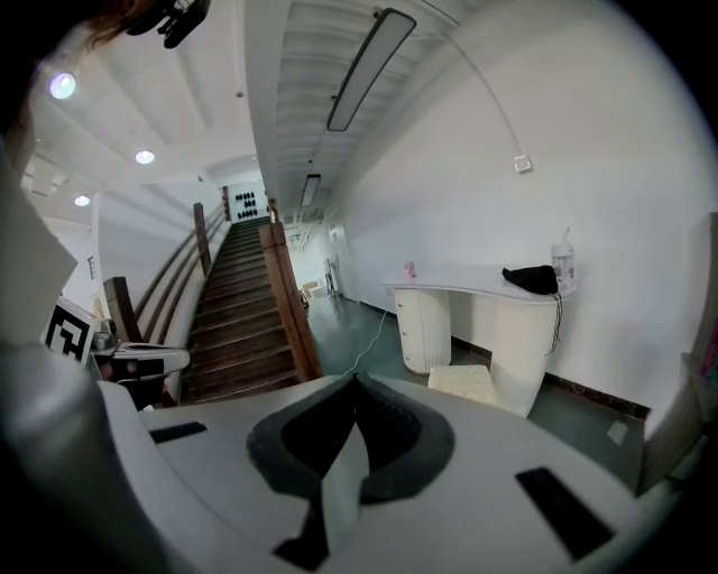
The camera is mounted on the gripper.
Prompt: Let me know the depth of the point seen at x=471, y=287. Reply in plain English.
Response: About 65.1 centimeters.

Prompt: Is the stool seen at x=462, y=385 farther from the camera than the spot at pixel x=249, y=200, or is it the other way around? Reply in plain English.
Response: I'd go with the spot at pixel x=249, y=200.

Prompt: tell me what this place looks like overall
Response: it's an indoor space with white walls, a dark green floor and a wooden staircase on the left. a white desk with a curved top stands against the wall on the right, with a low cream seat by it. the black-and-grey gripper takes up the bottom of the view.

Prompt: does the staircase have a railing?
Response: yes, there's a wooden railing along the stairs.

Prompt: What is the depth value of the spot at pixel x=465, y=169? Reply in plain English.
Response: Somewhere near 91.9 centimeters.

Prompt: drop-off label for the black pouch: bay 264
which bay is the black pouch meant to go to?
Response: bay 264

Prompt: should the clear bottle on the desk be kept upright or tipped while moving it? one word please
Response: upright

